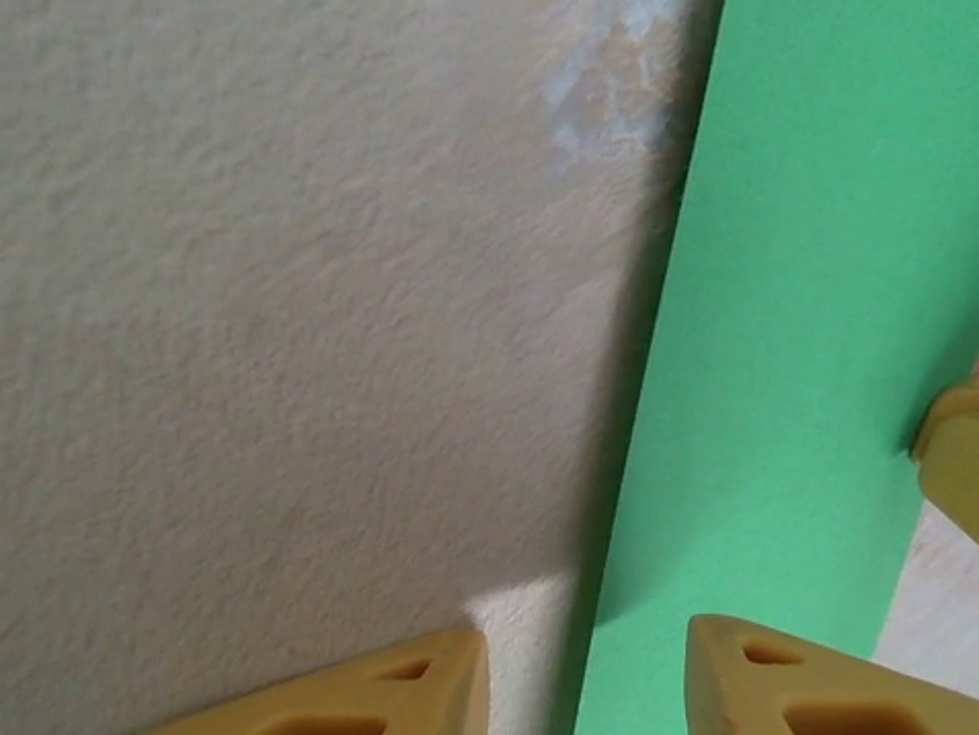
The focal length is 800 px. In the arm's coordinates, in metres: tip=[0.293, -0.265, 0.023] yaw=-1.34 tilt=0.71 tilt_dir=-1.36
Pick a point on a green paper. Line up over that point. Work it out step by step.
Green paper: at (918, 27)
Where the gripper would land: (540, 619)
Gap right in the image ~ 0.059 m
Gap up in the image ~ 0.065 m
Image right, in the arm's axes = (cos(yaw), sin(yaw)) = (cos(-1.34), sin(-1.34)) = (0.229, -0.973)
Image up, in the arm's axes = (-sin(yaw), cos(yaw)) = (0.973, 0.229)
Move = gap right * image right + gap up * image up = 0.059 * (0.229, -0.973) + 0.065 * (0.973, 0.229) = (0.077, -0.043) m
New position = tip + move = (0.293, -0.265) + (0.077, -0.043) = (0.370, -0.308) m
Distance to move = sqrt(0.077**2 + (-0.043)**2) = 0.088 m
Lined up before moving (within 0.02 m)? 0.088 >= 0.02, so no
